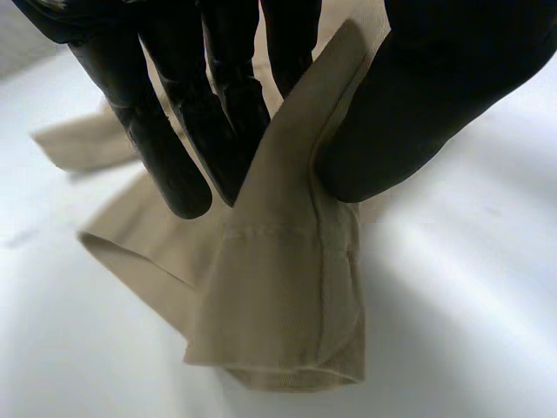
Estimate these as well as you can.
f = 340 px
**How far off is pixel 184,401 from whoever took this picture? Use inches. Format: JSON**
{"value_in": 6.8}

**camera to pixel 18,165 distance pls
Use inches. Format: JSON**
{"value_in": 14.6}

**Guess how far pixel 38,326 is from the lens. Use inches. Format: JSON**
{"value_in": 8.4}

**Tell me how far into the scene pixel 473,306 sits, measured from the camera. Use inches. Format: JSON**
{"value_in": 6.6}

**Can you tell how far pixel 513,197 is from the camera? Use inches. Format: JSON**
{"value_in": 7.8}

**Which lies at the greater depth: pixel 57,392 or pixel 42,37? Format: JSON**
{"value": "pixel 42,37"}

